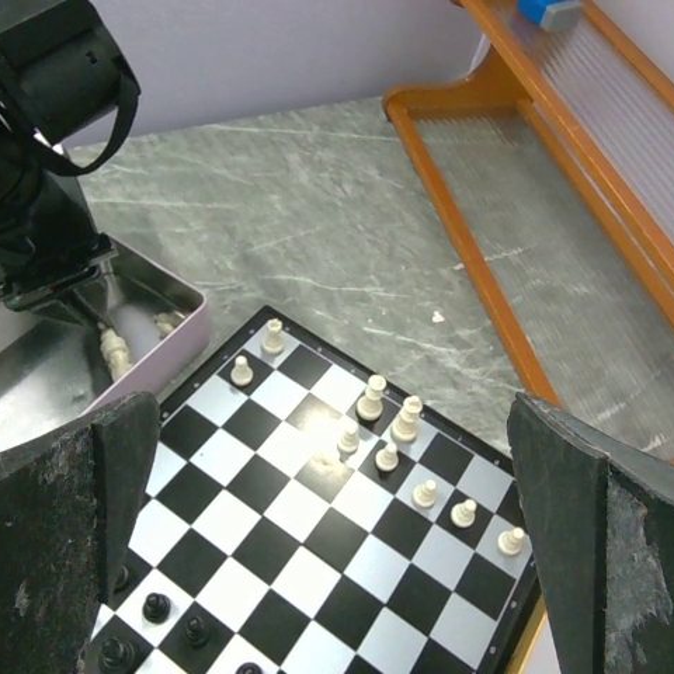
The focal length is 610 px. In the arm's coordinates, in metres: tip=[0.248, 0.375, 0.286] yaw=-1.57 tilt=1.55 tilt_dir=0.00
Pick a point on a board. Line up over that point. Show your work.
Board: pixel (333, 579)
Where the gripper would land: (275, 647)
Error right in the picture ~ 0.032 m
Error up in the picture ~ 0.040 m
Picture right, in the arm's axes = (cos(yaw), sin(yaw)) = (cos(-1.57), sin(-1.57)) = (0.001, -1.000)
Picture up, in the arm's axes = (-sin(yaw), cos(yaw)) = (1.000, 0.001)
Move = error right * picture right + error up * picture up = 0.032 * (0.001, -1.000) + 0.040 * (1.000, 0.001) = (0.040, -0.032) m
New position = tip + move = (0.248, 0.375) + (0.040, -0.032) = (0.288, 0.343) m
Distance to move = sqrt(0.040**2 + (-0.032)**2) = 0.051 m
Lined up before the move (within 0.02 m)? 0.051 >= 0.02, so no
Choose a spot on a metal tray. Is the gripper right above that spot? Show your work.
Metal tray: pixel (10, 375)
Where the gripper would land: (275, 647)
Error right in the picture ~ -0.209 m
Error up in the picture ~ 0.174 m
Picture right, in the arm's axes = (cos(yaw), sin(yaw)) = (cos(-1.57), sin(-1.57)) = (0.001, -1.000)
Picture up, in the arm's axes = (-sin(yaw), cos(yaw)) = (1.000, 0.001)
Move = error right * picture right + error up * picture up = -0.209 * (0.001, -1.000) + 0.174 * (1.000, 0.001) = (0.174, 0.209) m
New position = tip + move = (0.248, 0.375) + (0.174, 0.209) = (0.422, 0.584) m
Distance to move = sqrt(0.174**2 + 0.209**2) = 0.272 m
Lined up (within 0.02 m)? 0.272 >= 0.02, so no
